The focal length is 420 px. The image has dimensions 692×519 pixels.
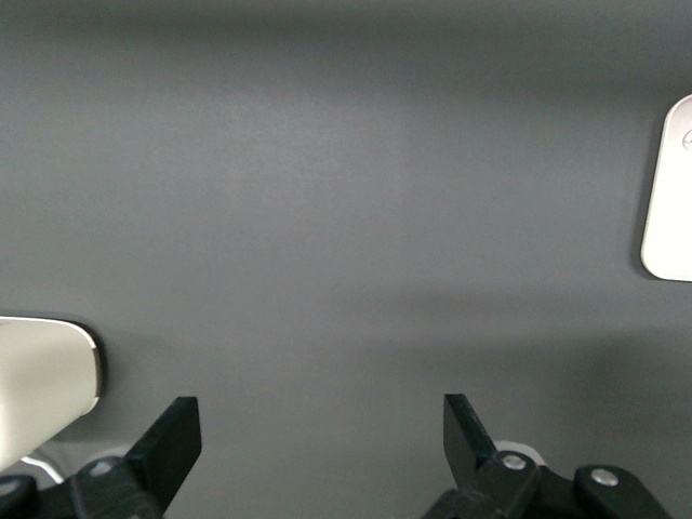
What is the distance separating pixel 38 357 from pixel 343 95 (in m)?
0.468

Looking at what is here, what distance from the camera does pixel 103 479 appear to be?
0.335ft

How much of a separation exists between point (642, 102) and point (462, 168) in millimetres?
224

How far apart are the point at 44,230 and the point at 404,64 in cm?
51.0

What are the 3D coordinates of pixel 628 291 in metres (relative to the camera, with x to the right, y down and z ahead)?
(0.356, 0.035, 0.529)

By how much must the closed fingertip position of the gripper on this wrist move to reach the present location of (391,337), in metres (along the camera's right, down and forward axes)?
(0.066, 0.035, 0.387)

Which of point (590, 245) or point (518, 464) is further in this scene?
point (590, 245)

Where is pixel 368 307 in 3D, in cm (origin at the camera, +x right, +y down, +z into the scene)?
(2.4, 5.7, 54.6)

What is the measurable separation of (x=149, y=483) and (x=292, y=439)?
498 millimetres

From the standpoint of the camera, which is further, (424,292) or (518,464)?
(424,292)

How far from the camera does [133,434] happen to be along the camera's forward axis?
58.8 centimetres

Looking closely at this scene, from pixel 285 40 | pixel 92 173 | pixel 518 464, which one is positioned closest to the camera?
pixel 518 464

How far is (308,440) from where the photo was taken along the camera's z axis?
578 mm

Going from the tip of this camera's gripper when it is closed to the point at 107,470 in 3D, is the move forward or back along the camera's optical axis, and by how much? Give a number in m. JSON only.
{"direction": "back", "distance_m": 0.058}

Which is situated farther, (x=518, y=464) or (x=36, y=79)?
(x=36, y=79)

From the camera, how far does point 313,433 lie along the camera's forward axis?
0.576 metres

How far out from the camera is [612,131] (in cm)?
50.1

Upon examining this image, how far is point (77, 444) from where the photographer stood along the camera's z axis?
594 millimetres

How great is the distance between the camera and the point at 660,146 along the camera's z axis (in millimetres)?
501

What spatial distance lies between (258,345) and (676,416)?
562mm

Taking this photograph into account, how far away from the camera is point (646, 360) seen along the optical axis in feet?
1.776

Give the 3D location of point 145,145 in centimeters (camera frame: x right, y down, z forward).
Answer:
(-25.8, -15.0, 52.7)

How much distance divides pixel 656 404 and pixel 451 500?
619mm

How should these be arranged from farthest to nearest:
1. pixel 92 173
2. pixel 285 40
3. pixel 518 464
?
pixel 92 173
pixel 285 40
pixel 518 464

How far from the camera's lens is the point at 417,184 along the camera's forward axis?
520mm

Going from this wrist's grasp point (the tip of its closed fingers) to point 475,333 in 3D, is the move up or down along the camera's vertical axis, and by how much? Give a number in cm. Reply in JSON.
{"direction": "down", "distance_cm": 2.8}

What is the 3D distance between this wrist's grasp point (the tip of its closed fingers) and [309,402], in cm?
42.7
